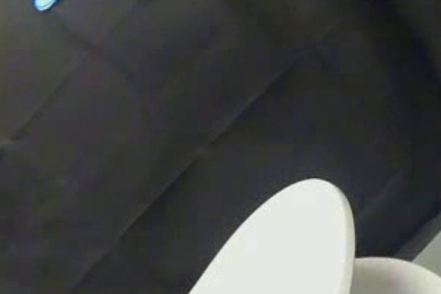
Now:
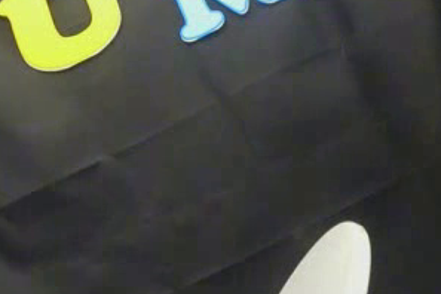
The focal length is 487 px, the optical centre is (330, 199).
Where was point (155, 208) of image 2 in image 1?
[65, 174]
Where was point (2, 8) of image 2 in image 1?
out of view
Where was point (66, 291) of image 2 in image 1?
[17, 280]
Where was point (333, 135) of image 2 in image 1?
[208, 51]
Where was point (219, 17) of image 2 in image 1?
out of view
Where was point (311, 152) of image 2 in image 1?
[192, 73]
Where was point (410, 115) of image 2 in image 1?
[280, 8]
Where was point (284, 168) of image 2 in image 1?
[171, 96]
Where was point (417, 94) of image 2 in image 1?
out of view
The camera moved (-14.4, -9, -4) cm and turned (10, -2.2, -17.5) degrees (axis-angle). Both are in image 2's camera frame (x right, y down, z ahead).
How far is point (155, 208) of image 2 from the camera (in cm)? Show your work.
In image 1: (65, 174)
Lens distortion: too large to triangulate
Depth by eye ≈ 109.7 cm
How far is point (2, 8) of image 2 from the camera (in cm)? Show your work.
In image 1: out of view, so can't triangulate
Depth by eye ≈ 100.6 cm
